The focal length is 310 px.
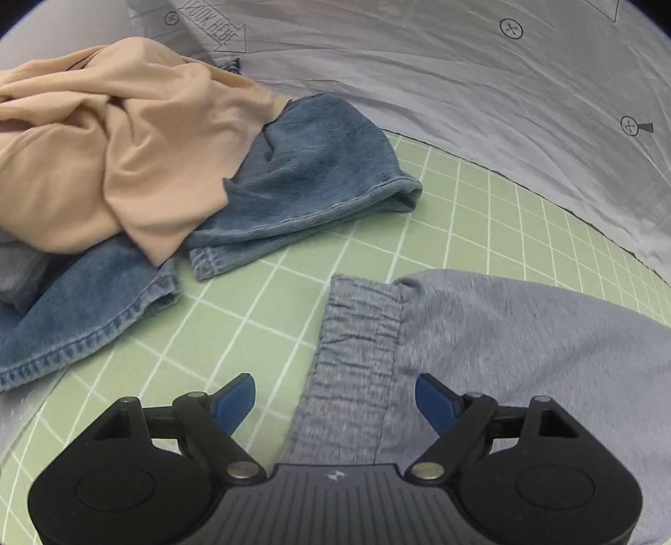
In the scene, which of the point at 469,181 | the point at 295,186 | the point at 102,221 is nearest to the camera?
the point at 102,221

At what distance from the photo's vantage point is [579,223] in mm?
302

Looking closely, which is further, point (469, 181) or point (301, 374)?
point (469, 181)

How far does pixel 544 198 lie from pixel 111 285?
0.467 meters

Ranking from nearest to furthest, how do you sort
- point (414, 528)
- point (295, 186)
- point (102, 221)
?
point (414, 528) < point (102, 221) < point (295, 186)

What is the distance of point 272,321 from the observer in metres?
0.199

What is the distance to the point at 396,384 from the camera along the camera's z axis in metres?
0.166

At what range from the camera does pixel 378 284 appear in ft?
0.638

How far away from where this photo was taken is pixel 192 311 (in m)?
0.198

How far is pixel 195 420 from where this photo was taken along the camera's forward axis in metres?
0.080

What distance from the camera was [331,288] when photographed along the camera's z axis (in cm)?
19.4

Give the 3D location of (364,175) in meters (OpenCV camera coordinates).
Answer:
(0.025, -0.107, 0.241)

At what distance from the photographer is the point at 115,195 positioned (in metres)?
0.174

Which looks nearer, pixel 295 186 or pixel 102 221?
pixel 102 221

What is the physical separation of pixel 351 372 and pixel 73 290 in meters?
0.198

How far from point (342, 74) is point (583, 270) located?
0.383 meters

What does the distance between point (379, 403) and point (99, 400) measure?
0.180m

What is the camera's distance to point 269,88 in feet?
1.221

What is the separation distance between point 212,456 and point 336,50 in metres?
0.458

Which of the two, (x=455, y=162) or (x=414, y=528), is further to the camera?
(x=455, y=162)

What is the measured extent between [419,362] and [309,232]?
0.125m

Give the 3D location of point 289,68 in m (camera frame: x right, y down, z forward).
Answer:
(-0.064, -0.339, 0.349)

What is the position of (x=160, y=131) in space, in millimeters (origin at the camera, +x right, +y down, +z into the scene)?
(-133, -134, 185)
